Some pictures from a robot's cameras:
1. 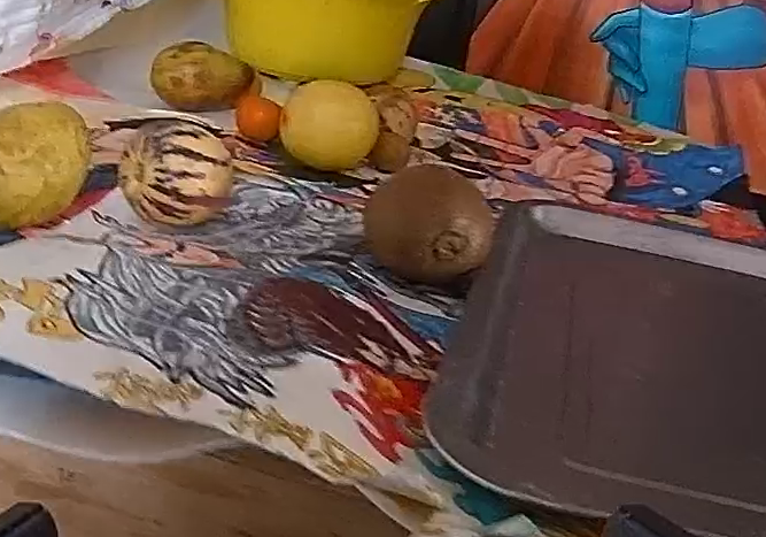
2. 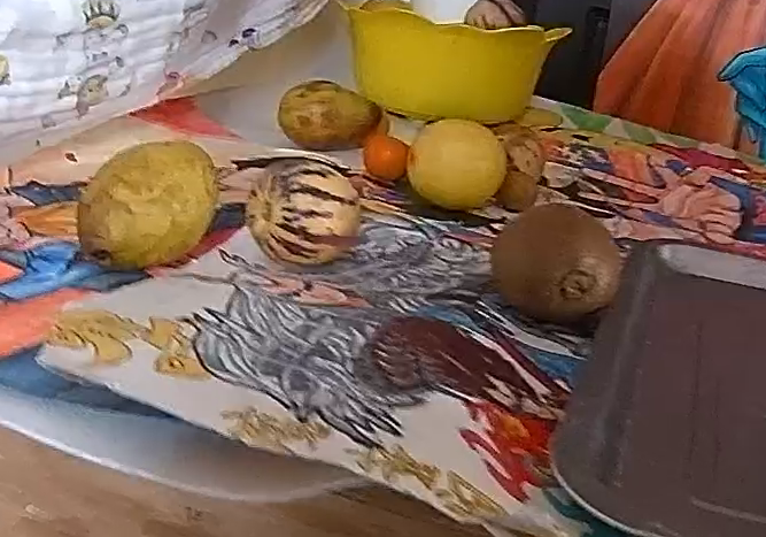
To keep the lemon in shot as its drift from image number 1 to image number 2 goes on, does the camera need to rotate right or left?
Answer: right
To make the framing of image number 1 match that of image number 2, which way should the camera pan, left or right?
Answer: left
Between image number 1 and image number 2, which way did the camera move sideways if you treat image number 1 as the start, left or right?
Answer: left
